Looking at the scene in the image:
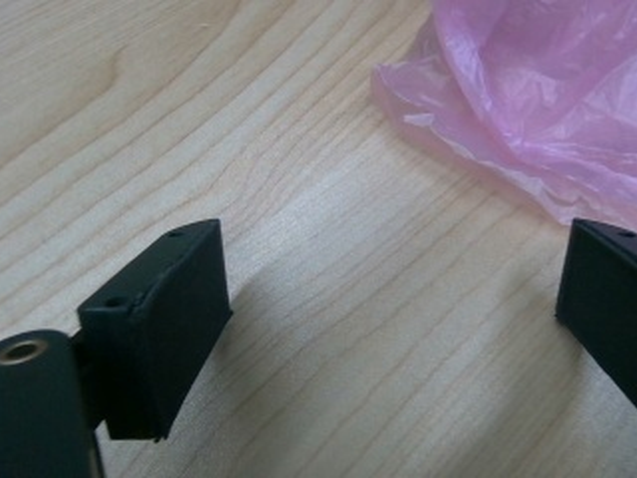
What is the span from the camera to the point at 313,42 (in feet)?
0.474

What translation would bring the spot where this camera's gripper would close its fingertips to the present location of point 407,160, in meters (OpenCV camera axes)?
(0.005, -0.030, 0.008)

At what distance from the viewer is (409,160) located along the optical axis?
12.0 centimetres

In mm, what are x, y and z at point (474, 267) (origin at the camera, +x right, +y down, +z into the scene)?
(39, 7, 104)

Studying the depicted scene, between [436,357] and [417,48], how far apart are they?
3.81 inches

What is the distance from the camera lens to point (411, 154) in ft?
0.397

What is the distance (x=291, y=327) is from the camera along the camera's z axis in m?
0.103

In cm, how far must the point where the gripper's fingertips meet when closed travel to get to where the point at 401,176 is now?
2.6

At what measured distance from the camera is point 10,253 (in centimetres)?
12.0

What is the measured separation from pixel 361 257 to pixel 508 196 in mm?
43

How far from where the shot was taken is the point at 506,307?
0.099 meters

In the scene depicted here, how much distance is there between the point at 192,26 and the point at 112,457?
13.3 cm

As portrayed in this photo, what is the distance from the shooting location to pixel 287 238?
0.372ft

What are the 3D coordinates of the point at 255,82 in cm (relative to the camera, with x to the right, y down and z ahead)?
(-1.9, -4.9, 13.9)

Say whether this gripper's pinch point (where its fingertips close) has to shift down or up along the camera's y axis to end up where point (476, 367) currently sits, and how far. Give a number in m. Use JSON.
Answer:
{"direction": "down", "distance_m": 0.021}

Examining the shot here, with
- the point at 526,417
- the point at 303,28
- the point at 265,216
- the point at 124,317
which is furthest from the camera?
the point at 303,28

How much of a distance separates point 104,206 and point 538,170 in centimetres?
11.4

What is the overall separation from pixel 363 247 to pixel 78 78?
0.110 meters

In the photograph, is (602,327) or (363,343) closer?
(602,327)

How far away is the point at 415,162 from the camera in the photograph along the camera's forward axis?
12.0 centimetres

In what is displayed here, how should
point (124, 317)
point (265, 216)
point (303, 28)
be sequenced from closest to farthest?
point (124, 317) → point (265, 216) → point (303, 28)

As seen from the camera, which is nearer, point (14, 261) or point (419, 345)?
point (419, 345)

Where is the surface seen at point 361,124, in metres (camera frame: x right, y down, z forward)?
(0.013, -0.034, 0.127)

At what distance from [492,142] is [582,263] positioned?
40 mm

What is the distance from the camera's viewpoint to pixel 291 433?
0.093 m

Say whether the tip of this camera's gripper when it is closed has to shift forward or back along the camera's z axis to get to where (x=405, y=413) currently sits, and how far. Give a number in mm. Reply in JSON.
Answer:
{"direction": "back", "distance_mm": 21}

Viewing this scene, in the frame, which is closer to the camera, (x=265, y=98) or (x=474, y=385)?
(x=474, y=385)
